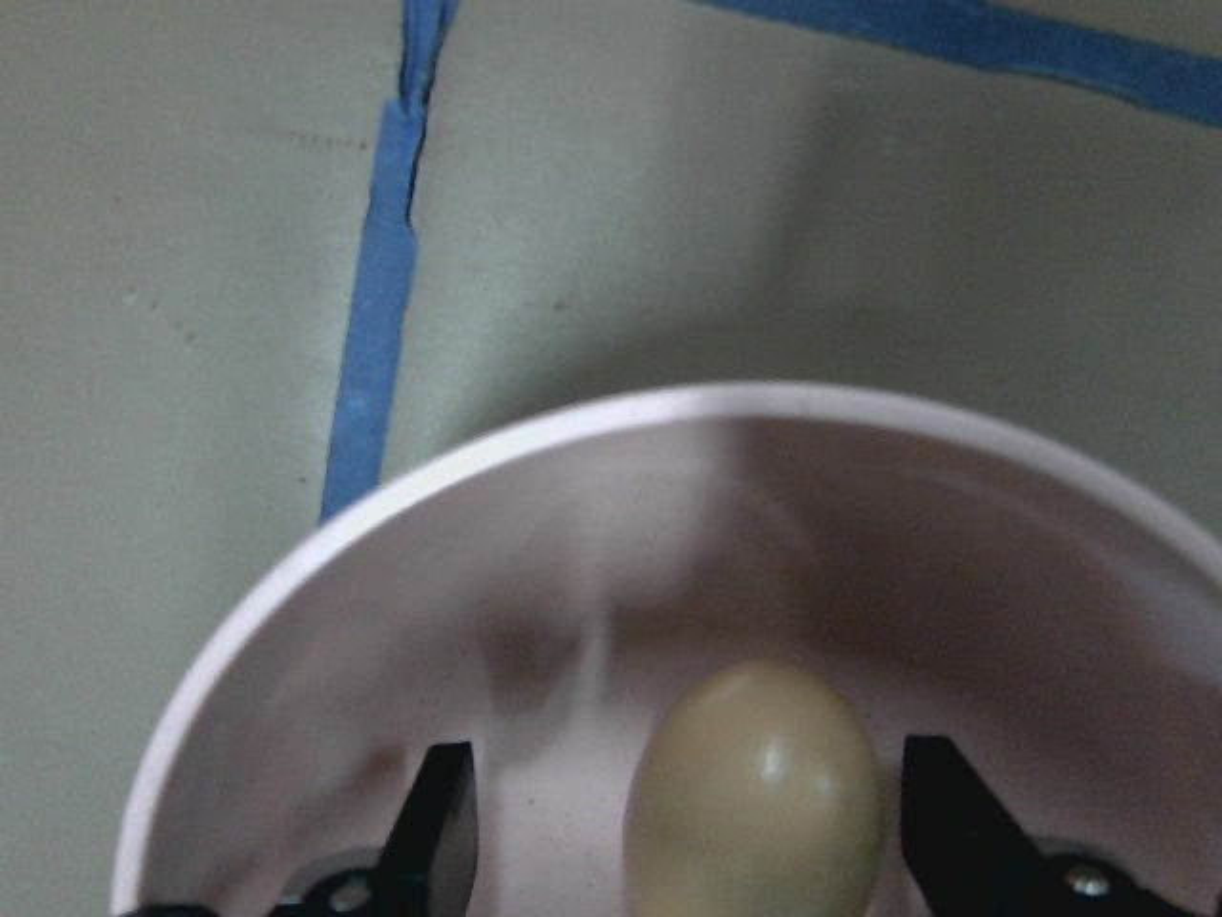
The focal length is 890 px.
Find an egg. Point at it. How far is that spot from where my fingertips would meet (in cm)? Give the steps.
Where the fingertips would meet: pixel (684, 779), depth ≈ 16.0 cm
Egg: pixel (753, 820), depth ≈ 13.1 cm
Ahead = object depth − fingertip depth = 13.1 − 16.0 = -2.9 cm
Right of the fingertips ≈ 0.8 cm
Down from the fingertips ≈ -0.4 cm
Distance = √(ahead² + right² + down²) = √((-2.9)² + 0.8² + (-0.4)²) = 3.0 cm
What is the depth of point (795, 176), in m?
0.149
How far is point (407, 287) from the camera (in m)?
0.155
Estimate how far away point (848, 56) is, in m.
0.144
